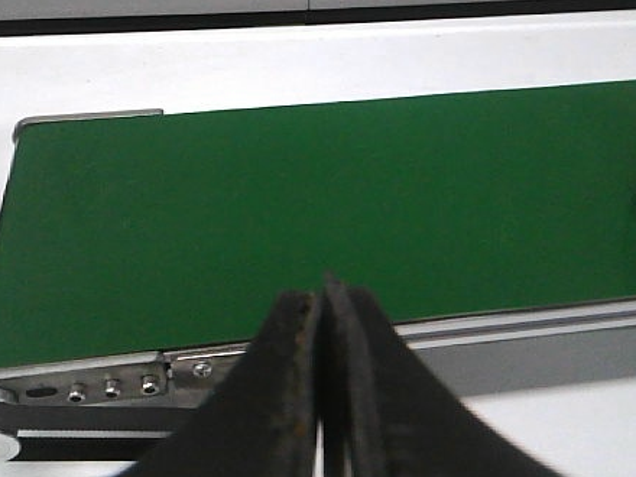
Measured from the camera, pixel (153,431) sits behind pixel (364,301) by 18 cm.
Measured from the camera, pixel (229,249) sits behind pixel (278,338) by 23 cm.
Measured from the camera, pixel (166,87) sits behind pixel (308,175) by 15 cm.
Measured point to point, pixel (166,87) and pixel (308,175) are 20 cm apart.
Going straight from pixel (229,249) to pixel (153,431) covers 8 cm.
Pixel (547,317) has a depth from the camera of 32 cm.
